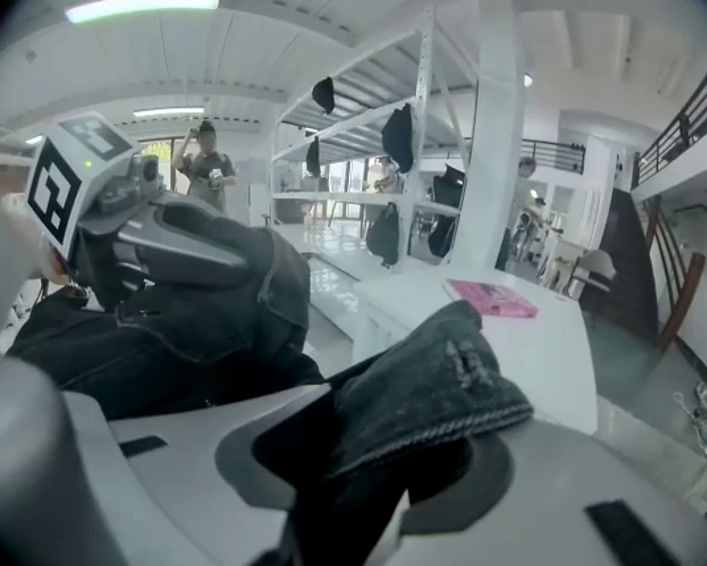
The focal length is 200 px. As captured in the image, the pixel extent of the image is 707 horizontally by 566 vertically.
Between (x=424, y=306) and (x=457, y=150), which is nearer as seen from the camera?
(x=424, y=306)

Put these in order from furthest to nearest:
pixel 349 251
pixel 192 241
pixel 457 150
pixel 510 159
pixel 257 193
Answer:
1. pixel 257 193
2. pixel 349 251
3. pixel 457 150
4. pixel 510 159
5. pixel 192 241

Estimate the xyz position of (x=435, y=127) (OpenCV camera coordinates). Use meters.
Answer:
(0.398, -0.792, 0.807)

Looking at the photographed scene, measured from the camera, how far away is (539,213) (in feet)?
12.550

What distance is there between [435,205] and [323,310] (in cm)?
117.2

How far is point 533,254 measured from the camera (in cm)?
394.0

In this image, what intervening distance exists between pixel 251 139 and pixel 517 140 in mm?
5406

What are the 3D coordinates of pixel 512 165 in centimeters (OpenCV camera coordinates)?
(79.8, -61.2, 75.2)

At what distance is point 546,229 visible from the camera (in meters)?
3.800

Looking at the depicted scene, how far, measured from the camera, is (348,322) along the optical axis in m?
1.515

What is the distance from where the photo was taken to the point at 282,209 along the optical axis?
2828 millimetres

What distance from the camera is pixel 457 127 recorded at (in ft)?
2.518

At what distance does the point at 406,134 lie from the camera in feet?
2.078

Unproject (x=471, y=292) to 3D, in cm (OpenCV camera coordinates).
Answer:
(31.7, 2.6, 48.3)

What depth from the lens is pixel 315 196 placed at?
53.52 inches

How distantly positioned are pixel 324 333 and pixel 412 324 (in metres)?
1.250

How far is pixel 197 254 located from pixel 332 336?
58.46 inches

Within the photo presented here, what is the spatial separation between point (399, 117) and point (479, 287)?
0.695 m

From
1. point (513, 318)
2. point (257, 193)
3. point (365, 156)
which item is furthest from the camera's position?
point (257, 193)

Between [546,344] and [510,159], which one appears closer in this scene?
[546,344]

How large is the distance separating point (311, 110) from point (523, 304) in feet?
6.998

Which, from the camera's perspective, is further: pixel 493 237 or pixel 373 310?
pixel 493 237

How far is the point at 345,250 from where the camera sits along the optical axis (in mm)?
1536
